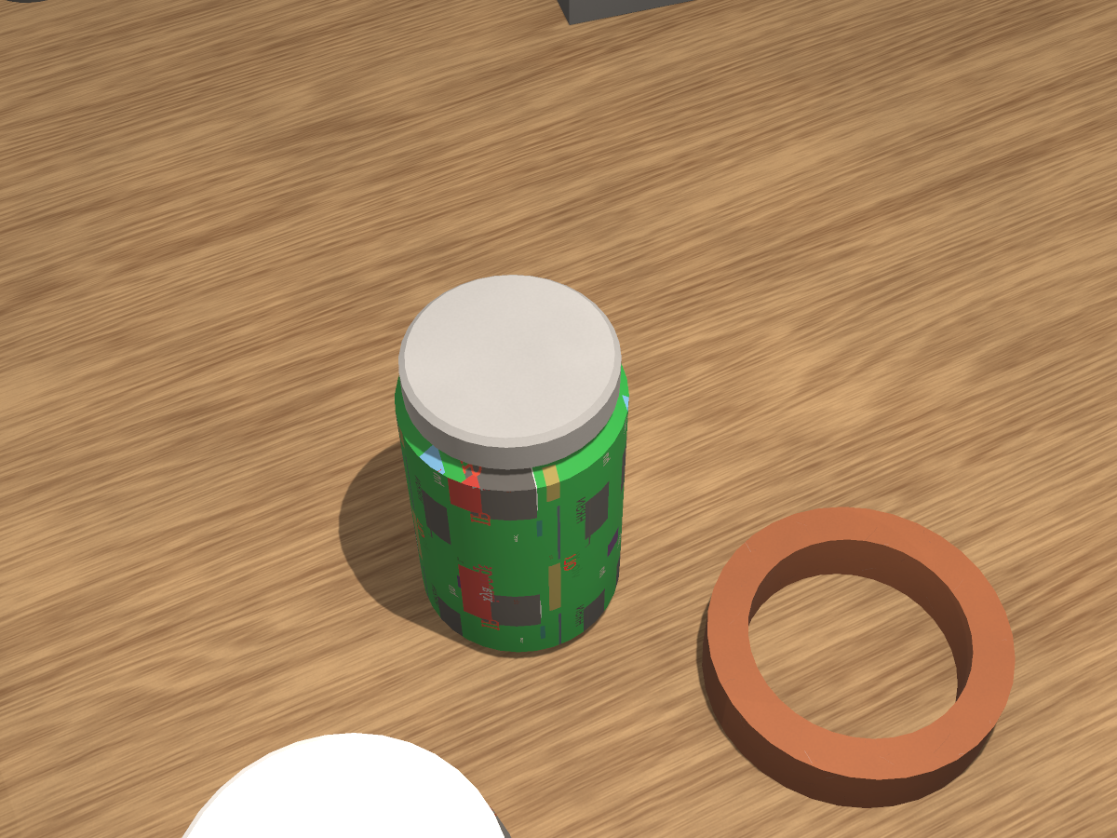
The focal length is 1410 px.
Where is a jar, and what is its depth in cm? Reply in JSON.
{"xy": [515, 458], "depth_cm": 40.9}
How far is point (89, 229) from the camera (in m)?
0.633
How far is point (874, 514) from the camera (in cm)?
51.1
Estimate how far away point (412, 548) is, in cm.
53.2
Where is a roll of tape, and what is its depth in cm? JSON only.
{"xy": [894, 565], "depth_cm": 51.0}
